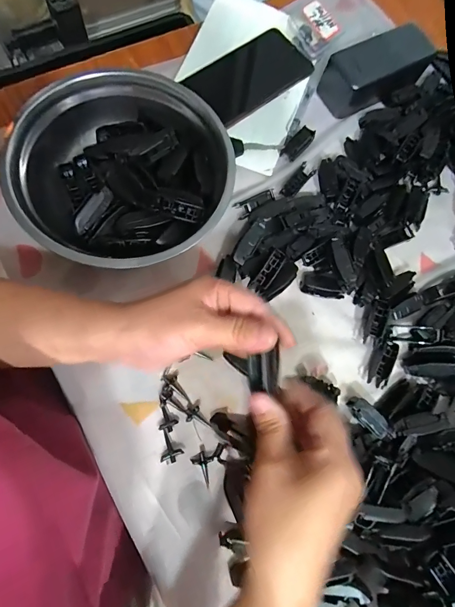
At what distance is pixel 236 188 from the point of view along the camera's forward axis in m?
0.394

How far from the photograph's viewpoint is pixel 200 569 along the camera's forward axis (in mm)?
296

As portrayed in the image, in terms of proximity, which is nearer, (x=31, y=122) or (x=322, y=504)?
(x=322, y=504)

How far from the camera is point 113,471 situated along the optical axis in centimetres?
30.8

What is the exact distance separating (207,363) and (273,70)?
1.214ft

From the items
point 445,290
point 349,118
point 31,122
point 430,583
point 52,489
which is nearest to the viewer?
point 52,489

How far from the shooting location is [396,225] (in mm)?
391

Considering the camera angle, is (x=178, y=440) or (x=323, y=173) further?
(x=323, y=173)

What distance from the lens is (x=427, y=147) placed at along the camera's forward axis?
39.6 centimetres

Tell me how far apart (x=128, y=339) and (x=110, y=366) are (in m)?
0.103

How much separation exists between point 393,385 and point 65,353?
0.304m

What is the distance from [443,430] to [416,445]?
2.7cm

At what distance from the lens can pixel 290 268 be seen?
359 mm

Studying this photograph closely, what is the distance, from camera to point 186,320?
228 mm

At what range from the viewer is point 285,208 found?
1.210 ft

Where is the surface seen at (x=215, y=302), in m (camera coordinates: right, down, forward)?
(-0.008, -0.001, 0.244)

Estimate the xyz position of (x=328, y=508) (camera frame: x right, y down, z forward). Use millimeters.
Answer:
(57, 115, 198)

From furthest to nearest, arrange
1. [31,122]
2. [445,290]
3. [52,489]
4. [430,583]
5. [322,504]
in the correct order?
[445,290], [31,122], [430,583], [52,489], [322,504]

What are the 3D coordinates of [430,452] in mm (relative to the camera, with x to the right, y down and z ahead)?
(181, 133, 314)

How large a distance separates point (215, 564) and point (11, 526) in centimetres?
18.5

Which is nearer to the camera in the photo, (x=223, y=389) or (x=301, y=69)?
(x=223, y=389)

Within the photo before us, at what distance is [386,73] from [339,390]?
1.156 feet

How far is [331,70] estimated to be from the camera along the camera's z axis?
1.328ft
